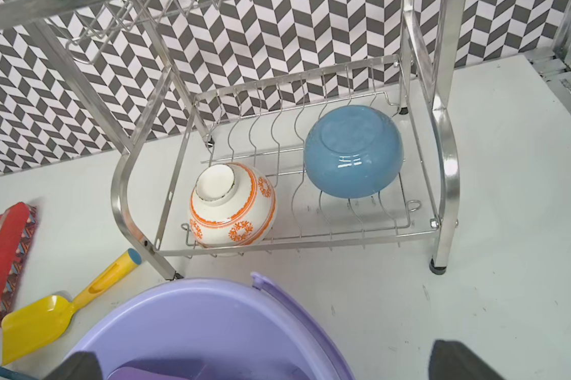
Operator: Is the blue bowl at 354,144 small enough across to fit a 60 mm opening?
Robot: No.
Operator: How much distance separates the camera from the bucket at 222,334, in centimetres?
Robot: 27.4 cm.
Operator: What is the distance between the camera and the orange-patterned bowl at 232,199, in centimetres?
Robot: 36.4 cm.
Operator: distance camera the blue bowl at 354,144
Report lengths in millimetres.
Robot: 362 mm.
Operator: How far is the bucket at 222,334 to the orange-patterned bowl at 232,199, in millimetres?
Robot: 130 mm.
